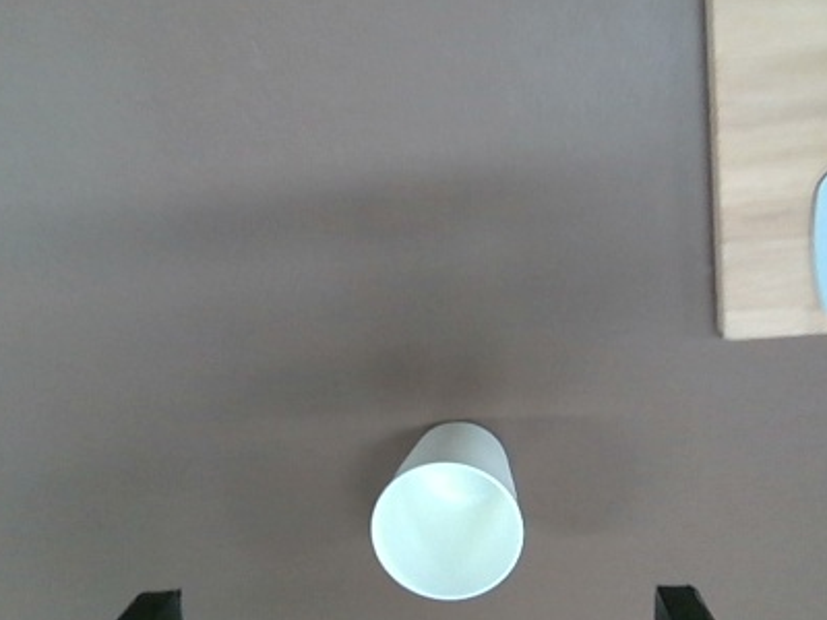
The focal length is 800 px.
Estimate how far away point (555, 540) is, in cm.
48.2
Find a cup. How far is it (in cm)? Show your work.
Location: (447, 521)
Edge pixels: (374, 530), (514, 497)
Span in pixels = √((514 − 374)² + (530 − 497)²) = 144 px
True span ≈ 7.8 cm
Depth = focal length × true span / span in pixels = 800 × 7.8 / 144 = 43.3 cm
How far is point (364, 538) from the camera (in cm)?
49.1
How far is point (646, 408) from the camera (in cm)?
45.8
